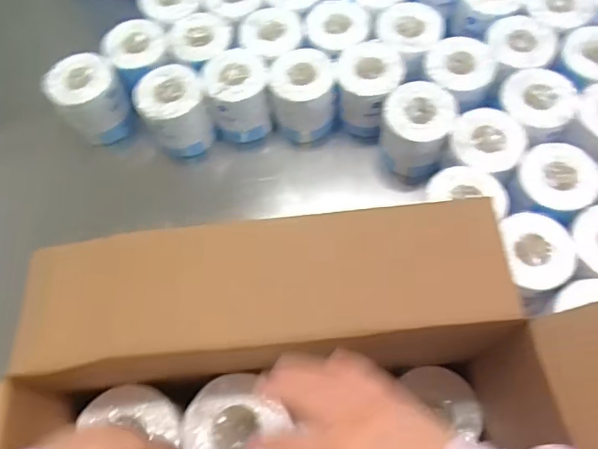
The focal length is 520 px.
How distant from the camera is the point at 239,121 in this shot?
2.668 feet

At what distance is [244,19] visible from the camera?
2.696 feet

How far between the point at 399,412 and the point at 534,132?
1.738 feet

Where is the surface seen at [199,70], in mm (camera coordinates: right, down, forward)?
(-150, -230, 781)

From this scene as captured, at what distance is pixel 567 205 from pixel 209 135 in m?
0.53

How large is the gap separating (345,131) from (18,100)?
0.68 meters

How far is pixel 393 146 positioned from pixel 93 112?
0.46m

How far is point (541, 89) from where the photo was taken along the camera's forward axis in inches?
28.60

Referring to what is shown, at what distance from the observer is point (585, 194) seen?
66.1 cm

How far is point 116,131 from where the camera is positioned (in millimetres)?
845

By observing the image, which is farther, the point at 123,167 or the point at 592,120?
the point at 123,167

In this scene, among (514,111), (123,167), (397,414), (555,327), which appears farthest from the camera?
(123,167)

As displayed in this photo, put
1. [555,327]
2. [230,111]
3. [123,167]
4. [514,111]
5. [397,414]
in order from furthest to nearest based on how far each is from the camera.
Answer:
[123,167]
[230,111]
[514,111]
[555,327]
[397,414]

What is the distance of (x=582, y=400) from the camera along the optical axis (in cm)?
35.4

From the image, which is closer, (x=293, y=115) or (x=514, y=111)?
(x=514, y=111)

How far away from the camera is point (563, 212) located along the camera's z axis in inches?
25.90

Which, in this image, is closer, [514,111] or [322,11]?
[514,111]

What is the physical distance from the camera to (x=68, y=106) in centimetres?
78.8

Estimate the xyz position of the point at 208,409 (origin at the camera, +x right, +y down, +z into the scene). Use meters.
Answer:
(-0.083, 0.169, 0.477)

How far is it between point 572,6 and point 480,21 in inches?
5.22

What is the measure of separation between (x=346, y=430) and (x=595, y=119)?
0.62m

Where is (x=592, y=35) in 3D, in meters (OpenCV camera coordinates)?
(0.424, -0.272, 0.750)

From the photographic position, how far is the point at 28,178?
1055 millimetres
